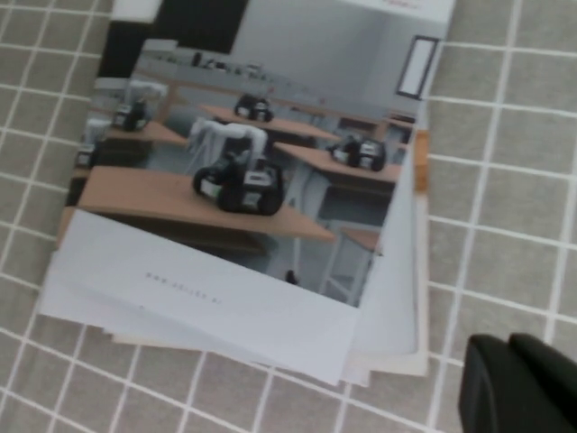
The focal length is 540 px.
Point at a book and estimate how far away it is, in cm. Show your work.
Position in the image: (245, 212)
Opposite edges: (74, 171), (426, 194)
Apparent size = sqrt((426 - 74)**2 + (194 - 171)**2) = 353 px
True size ~ 25.5 cm
Distance from the camera = focal length * true size / apparent size = 540 * 25.5 / 353 = 39.0 cm
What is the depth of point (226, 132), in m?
0.376
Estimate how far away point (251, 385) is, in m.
0.348
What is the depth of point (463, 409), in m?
0.117
